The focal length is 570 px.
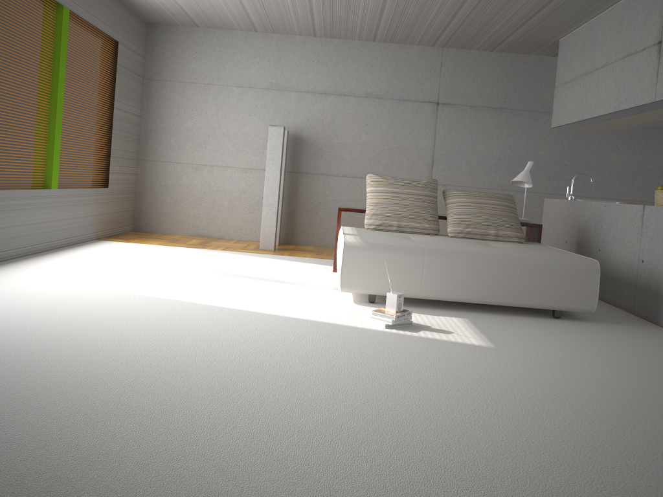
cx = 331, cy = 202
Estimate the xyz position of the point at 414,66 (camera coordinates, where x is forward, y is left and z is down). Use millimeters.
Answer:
(8604, -1241, -2042)

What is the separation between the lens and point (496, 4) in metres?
6.46

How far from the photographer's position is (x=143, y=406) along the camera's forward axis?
234cm

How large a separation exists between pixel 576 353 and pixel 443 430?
1786 mm

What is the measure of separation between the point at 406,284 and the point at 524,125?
16.1 ft

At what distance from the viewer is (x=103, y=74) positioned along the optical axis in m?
7.70

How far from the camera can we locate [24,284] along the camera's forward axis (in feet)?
14.5

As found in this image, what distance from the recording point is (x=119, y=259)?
5.94 metres

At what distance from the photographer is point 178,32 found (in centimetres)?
860

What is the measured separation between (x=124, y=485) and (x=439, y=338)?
2.47 meters

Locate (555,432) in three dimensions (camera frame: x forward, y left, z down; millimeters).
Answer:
(2423, -950, 974)

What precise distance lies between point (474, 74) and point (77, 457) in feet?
25.7

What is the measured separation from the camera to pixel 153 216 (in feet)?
28.5

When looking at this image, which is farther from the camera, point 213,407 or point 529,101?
point 529,101

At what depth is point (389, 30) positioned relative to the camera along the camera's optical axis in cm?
792

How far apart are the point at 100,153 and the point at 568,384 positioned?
6.69 meters

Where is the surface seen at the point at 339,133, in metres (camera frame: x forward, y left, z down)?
(8.64, -0.12, -1.04)

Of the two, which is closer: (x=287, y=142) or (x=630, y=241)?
(x=630, y=241)

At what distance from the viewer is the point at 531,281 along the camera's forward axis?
15.4 feet

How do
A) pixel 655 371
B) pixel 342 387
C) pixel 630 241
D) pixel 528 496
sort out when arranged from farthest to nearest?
pixel 630 241
pixel 655 371
pixel 342 387
pixel 528 496

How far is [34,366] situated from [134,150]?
20.3ft

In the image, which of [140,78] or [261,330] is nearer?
[261,330]

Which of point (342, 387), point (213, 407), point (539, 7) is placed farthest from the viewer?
point (539, 7)
